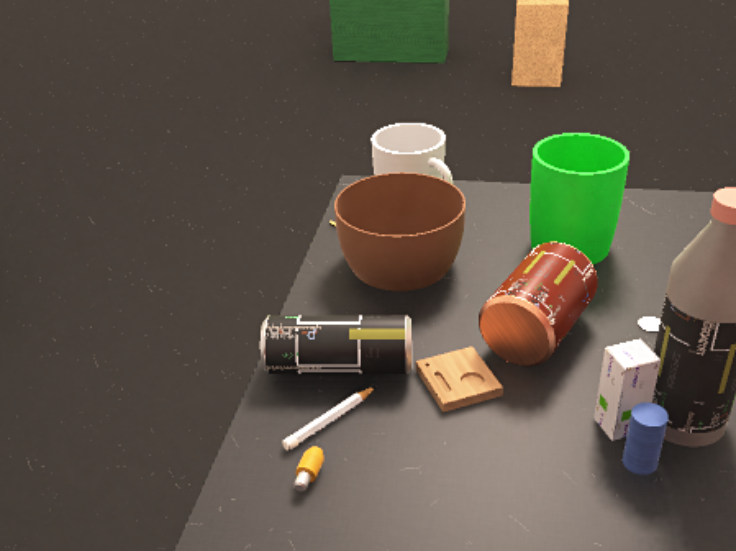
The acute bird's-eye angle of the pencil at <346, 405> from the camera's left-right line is 43 deg.
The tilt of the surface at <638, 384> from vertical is 0 deg.
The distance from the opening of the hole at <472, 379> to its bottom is 4 millimetres.
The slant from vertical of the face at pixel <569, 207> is 1 deg.
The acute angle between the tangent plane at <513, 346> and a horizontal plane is 90 deg.
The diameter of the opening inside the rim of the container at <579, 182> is 87 millimetres.
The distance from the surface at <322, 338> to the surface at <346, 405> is 63 millimetres.
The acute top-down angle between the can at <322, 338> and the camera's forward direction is 86 deg.
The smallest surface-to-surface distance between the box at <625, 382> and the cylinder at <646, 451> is 14 millimetres.
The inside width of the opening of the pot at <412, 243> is 132 millimetres.
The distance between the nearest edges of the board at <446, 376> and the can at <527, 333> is 12 millimetres.
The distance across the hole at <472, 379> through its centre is 21 millimetres.
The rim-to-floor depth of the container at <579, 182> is 106 millimetres.
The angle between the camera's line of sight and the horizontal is 34 deg.
